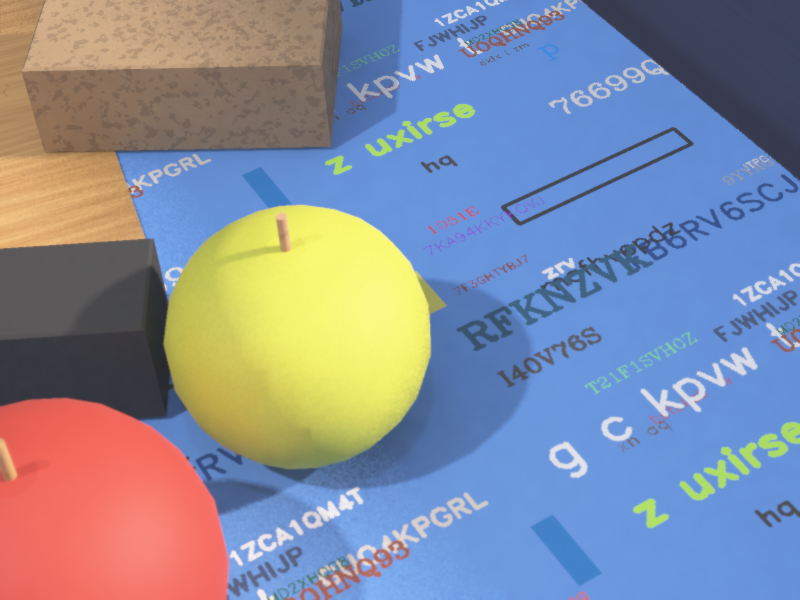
**how about the spot at <296, 405>, is it farther than 0.63m from the camera
(Y/N)**
N

**Between the spot at <365, 340> and the box at <184, 74>, which is further from where the shot was taken?**
box at <184, 74>

**Depth of the spot at <15, 407> from the viewer (metres)? A rough figure will do. Leave out the unit.**
0.32

**is the spot at <323, 597> further away than 0.6m from cam
(Y/N)**
N

